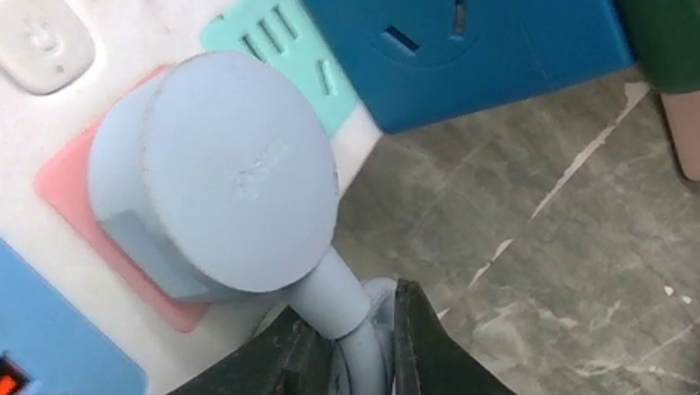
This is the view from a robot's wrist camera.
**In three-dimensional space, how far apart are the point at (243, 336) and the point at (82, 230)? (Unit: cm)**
4 cm

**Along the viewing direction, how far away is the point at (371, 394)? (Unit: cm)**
12 cm from the camera.

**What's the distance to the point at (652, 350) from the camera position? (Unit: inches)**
11 in from the camera.

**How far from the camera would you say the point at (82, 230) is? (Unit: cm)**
It's about 10 cm away.

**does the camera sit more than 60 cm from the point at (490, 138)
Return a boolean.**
False

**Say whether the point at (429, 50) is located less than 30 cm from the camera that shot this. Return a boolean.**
True

